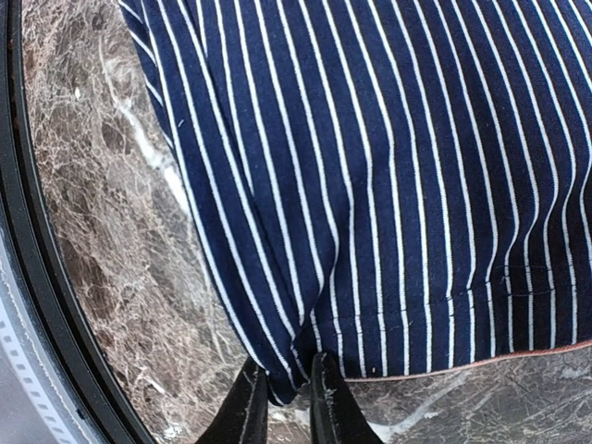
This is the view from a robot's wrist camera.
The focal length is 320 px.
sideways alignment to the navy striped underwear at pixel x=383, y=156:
25mm to the right.
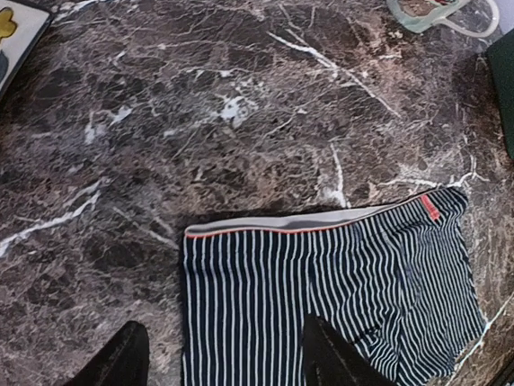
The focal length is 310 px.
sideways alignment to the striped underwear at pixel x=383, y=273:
150mm to the right.
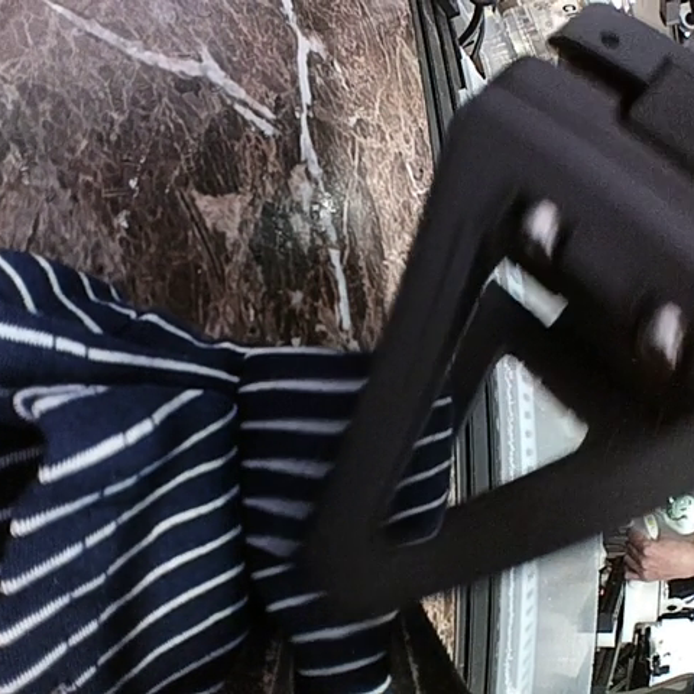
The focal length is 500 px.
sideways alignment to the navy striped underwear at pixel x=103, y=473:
33mm to the left.
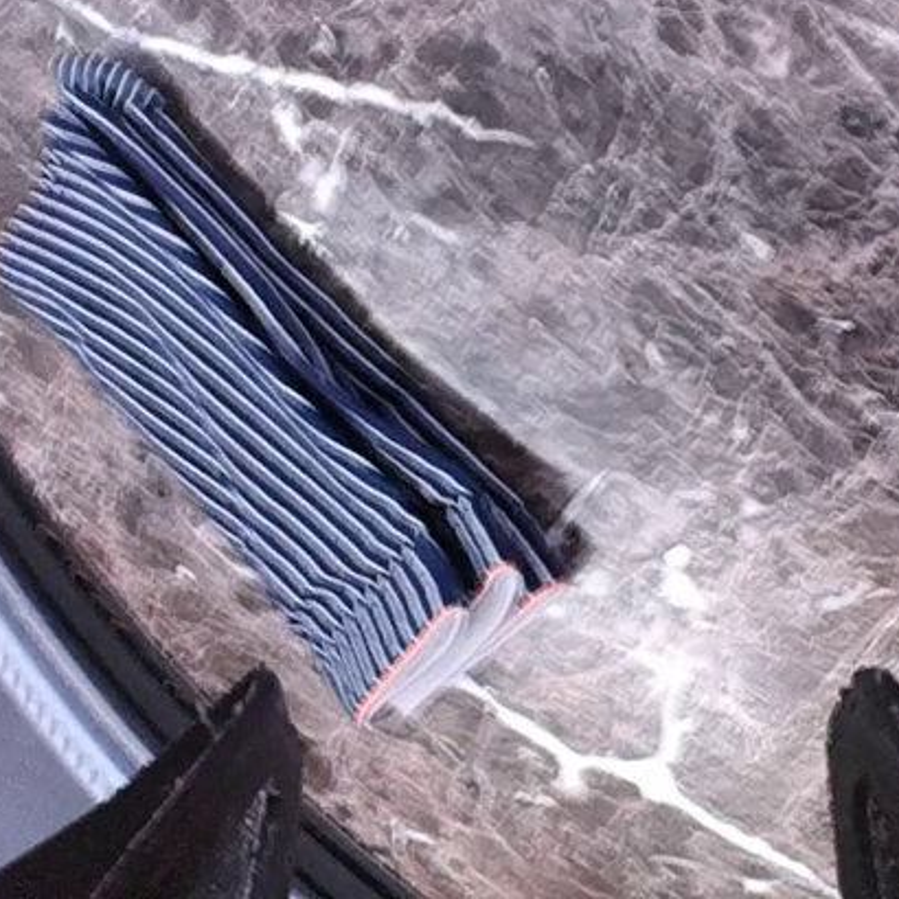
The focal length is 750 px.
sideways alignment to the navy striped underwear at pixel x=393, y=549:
46mm to the left.
